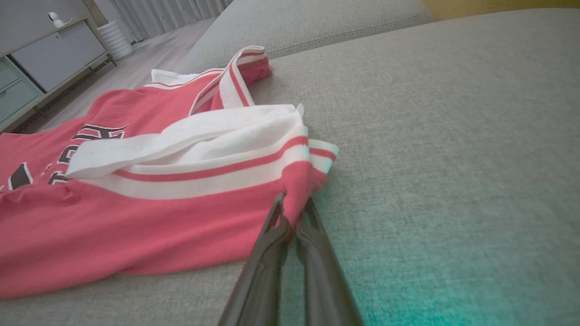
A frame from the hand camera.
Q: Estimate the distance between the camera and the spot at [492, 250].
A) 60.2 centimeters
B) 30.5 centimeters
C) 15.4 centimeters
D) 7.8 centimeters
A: D
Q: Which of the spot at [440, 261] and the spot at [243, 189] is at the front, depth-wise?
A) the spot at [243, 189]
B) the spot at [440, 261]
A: B
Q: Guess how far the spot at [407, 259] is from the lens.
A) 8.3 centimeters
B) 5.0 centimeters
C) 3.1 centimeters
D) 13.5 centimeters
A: A
